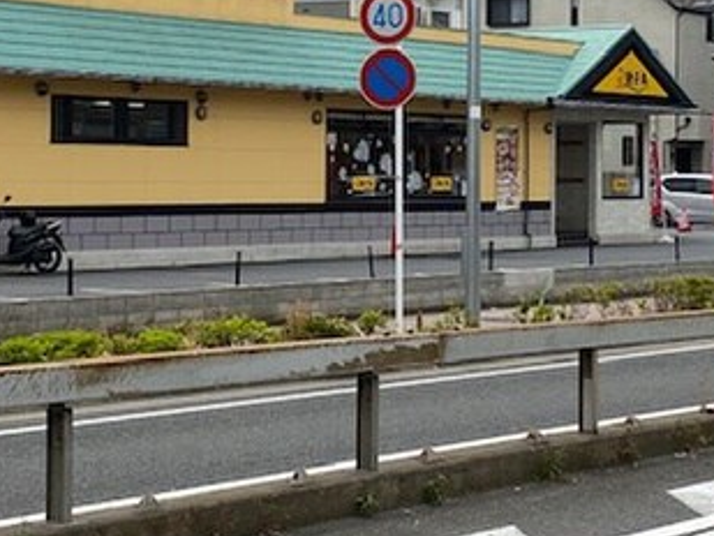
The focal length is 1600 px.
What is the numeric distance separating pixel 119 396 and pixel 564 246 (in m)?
30.8

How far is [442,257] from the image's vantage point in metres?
31.9

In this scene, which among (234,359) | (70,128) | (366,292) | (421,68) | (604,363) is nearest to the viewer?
(234,359)

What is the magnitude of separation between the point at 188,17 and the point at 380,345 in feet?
72.8

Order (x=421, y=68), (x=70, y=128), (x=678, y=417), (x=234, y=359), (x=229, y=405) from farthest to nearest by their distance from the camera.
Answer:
(x=421, y=68) > (x=70, y=128) > (x=229, y=405) > (x=678, y=417) > (x=234, y=359)

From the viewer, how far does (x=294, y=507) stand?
769 cm

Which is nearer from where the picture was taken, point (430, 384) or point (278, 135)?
point (430, 384)

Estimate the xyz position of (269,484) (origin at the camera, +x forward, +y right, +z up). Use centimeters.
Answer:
(785, -42, -104)

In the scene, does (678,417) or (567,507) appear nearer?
(567,507)

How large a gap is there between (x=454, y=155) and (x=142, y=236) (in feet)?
28.7

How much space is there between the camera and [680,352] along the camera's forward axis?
16812mm

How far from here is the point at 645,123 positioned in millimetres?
40270

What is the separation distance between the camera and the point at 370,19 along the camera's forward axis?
1431cm

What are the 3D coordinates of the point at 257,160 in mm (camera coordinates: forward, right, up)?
(30714, -1898, 2063)

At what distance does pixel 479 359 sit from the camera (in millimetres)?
8947

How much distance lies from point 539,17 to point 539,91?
29.6 meters

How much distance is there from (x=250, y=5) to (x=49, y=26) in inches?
191

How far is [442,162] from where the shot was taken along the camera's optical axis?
34.6 meters

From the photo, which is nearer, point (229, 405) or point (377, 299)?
point (229, 405)

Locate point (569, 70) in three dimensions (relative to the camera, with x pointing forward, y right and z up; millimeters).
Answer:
(36736, 4932, 4580)

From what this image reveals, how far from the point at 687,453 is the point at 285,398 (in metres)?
4.29

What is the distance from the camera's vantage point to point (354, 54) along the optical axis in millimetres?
32051

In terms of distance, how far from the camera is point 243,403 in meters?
13.0
